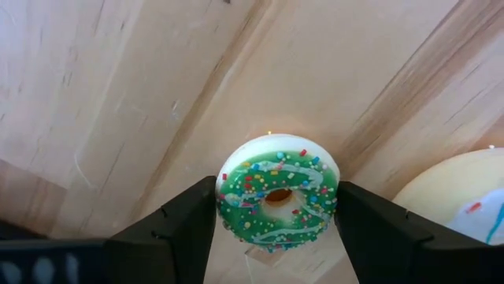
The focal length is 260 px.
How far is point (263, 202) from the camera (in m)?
0.103
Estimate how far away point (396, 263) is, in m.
0.066
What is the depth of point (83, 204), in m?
0.120
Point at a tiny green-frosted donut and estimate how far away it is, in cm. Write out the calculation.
Location: (279, 176)
Edges: (221, 170), (333, 212)
Span in the image = √((333 - 221)² + (212 - 170)²) = 120 px
Physical span ≈ 4.6 cm
Distance from the camera = focal length · physical span / span in the image = 260 · 4.6 / 120 = 10.0 cm
